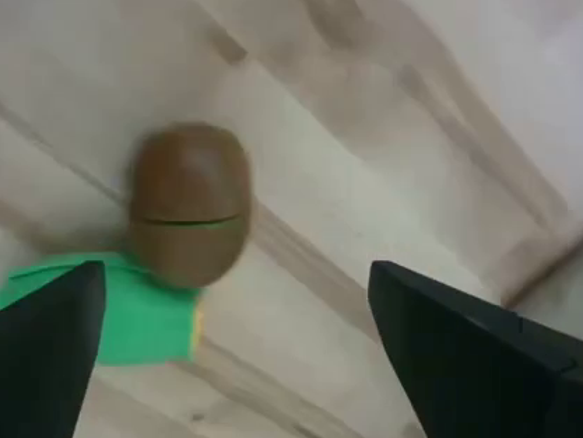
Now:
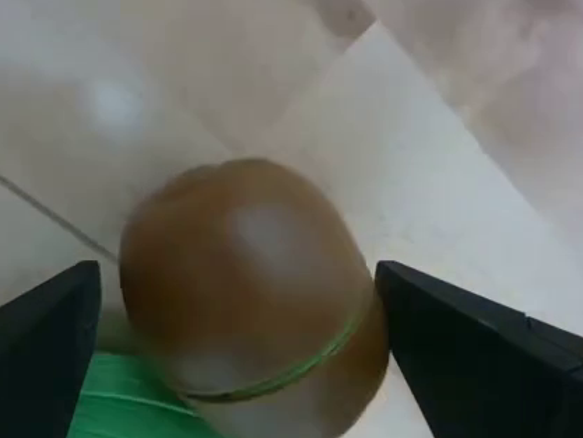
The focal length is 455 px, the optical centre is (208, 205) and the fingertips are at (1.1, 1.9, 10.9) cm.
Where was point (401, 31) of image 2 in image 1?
[269, 64]
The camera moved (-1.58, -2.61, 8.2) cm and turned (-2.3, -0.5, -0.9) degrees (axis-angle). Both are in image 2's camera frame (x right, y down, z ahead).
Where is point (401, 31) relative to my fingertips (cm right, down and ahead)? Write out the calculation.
Match in image 1: (269, 64)
Lens distortion: small
Corrected for the turn = (269, 64) rotated by (2.3, 0.5, 0.9) degrees = (276, 45)
Disparity in x = 276 - 401 = -125 px
Pixels from centre = 276 - 208 = 68 px
Depth = (focal length * move right - pixels from centre * move ahead) / disparity = (455 * (-1.58) - 68 * 8.2) / (-125) = (-718.9 - 557.6) / (-125) = -1276.5 / (-125) = 10.2 cm
Right of the camera = (x - centre x) * depth / focal length = (401 - 208) * 10.2 / 455 = 4.3 cm
Down from the camera = (y - centre y) * depth / focal length = (31 - 205) * 10.2 / 455 = -3.9 cm
From the fingertips = (right, down, depth) - fingertips = (4.3, -3.9, 10.2) - (1.1, 1.9, 10.9) = (3.2, -5.8, -0.7) cm
Between the fingers? no
